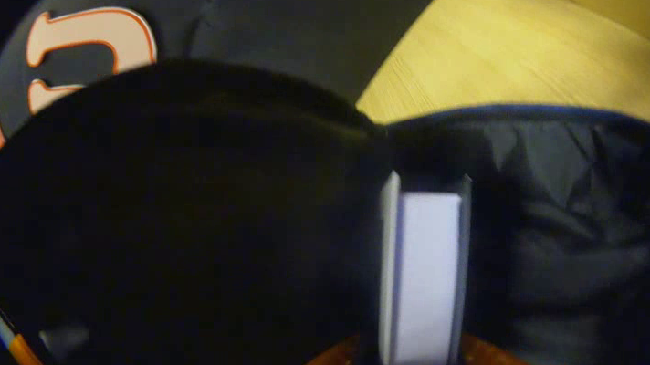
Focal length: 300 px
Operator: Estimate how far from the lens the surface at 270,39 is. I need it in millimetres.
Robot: The range from the camera to the surface at 270,39 is 396 mm.
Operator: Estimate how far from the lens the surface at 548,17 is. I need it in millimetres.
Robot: The range from the camera to the surface at 548,17 is 183 mm.
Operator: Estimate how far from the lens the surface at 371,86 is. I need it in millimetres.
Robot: The range from the camera to the surface at 371,86 is 490 mm.
